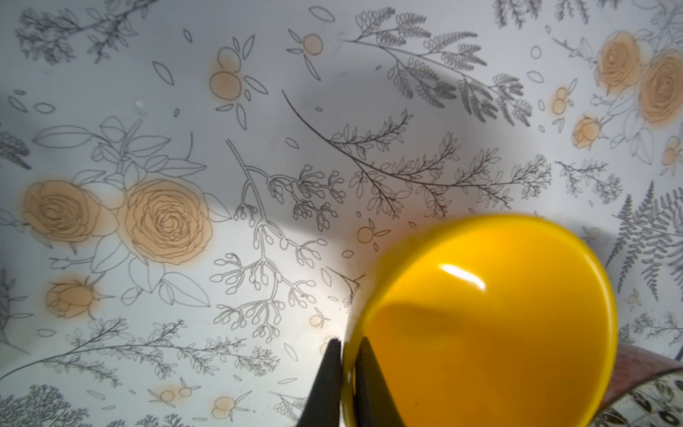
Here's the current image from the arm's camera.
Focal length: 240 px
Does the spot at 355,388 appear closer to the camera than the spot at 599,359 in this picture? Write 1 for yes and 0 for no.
1
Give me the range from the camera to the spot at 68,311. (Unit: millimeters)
The camera sees the spot at 68,311 at a depth of 115mm.
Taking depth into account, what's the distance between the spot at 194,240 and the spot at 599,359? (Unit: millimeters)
Taking depth into account, the spot at 194,240 and the spot at 599,359 are 187mm apart.
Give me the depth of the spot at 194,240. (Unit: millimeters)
The camera is separated from the spot at 194,240 by 118mm.
